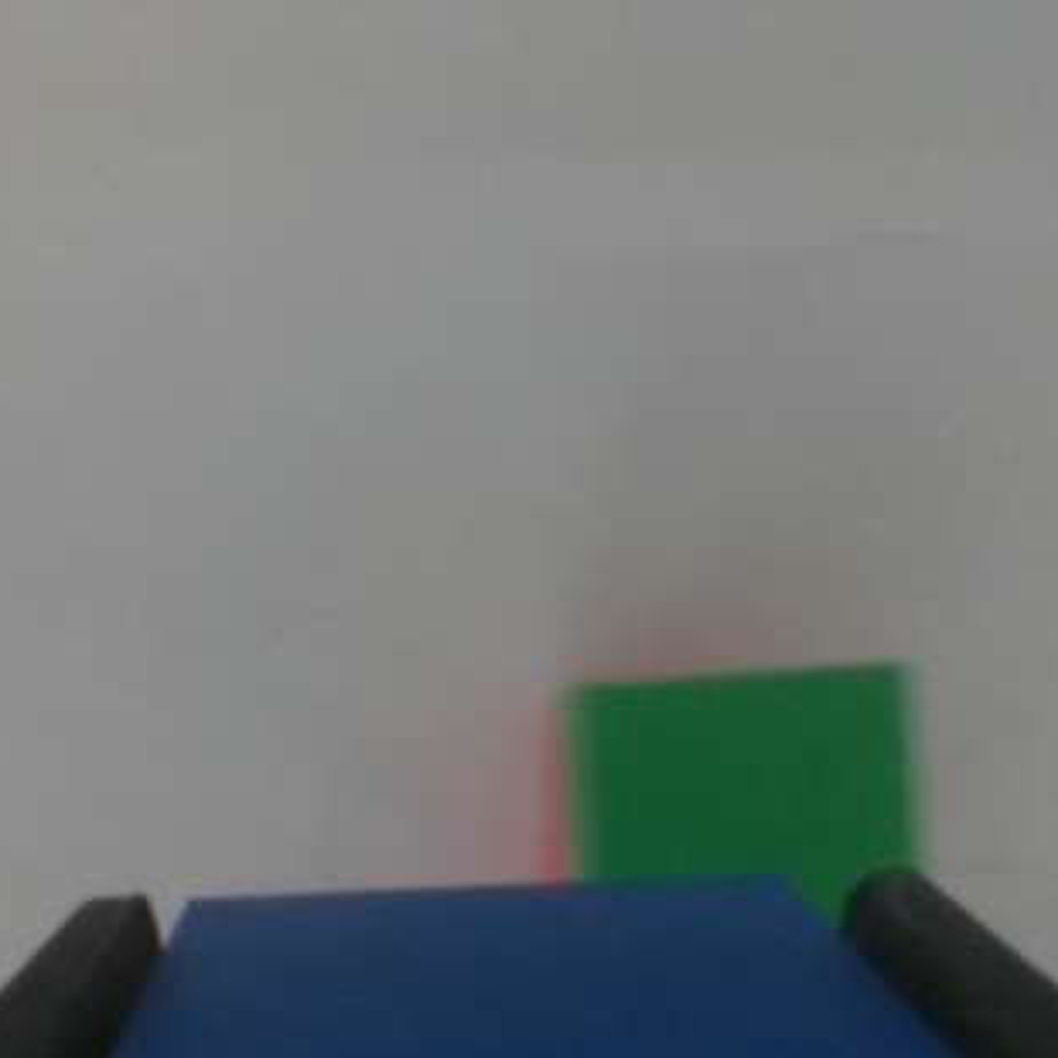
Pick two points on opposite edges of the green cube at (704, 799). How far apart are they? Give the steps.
Physical size ≈ 5.0 cm
Edges: (576, 806), (910, 789)
Size in the image = √((910 − 576)² + (806 − 789)²) = 334 px
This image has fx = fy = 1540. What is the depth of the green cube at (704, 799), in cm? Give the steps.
Distance from the camera = focal length × physical size / size in the image = 1540 × 5.0 / 334 = 23.1 cm
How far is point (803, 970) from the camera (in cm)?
11.7
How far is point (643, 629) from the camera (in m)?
0.33
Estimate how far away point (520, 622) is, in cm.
32.7
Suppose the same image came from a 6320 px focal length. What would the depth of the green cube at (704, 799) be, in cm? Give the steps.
Distance from the camera = focal length × physical size / size in the image = 6320 × 5.0 / 334 = 94.6 cm
